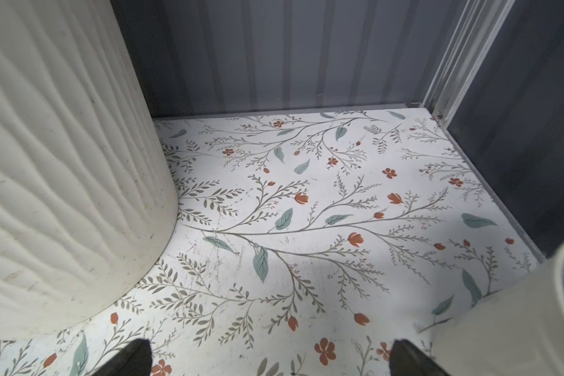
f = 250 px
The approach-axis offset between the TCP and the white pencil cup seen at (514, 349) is 1.3 cm.
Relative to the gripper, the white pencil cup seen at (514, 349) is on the right.
